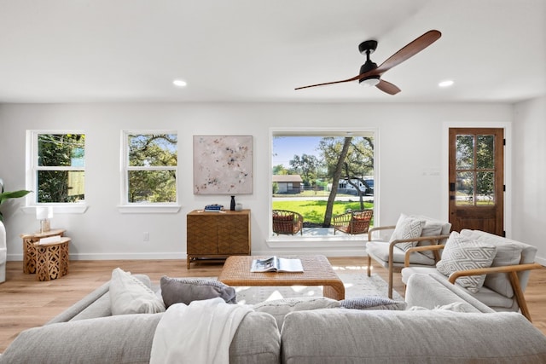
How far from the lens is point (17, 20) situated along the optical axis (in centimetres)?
190

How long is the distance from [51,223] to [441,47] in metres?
5.45

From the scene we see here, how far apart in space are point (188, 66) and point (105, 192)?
8.35 ft

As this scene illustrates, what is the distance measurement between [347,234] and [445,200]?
5.21 feet

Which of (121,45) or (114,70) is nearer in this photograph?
(121,45)

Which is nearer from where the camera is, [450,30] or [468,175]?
[450,30]

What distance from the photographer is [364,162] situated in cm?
425

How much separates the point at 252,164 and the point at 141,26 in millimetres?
2325

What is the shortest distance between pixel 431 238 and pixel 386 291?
756mm

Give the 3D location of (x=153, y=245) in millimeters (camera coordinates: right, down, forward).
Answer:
(-1848, 974, 4020)

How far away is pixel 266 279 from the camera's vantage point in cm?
214

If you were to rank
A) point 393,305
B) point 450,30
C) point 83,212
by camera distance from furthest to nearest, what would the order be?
point 83,212 > point 450,30 > point 393,305

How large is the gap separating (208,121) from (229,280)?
2.66 m

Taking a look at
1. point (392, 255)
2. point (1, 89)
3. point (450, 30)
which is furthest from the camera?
point (1, 89)

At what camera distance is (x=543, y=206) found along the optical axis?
3691 mm

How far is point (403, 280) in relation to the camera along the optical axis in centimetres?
242

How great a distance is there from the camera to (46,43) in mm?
2217

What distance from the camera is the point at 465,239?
219 centimetres

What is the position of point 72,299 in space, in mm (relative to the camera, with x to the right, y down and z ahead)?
(-2117, 1246, 2758)

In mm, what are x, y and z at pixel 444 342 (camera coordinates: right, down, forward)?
(515, 481, 781)

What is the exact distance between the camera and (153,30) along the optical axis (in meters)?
2.03

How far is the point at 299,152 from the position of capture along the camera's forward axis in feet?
13.9

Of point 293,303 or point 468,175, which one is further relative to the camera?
point 468,175
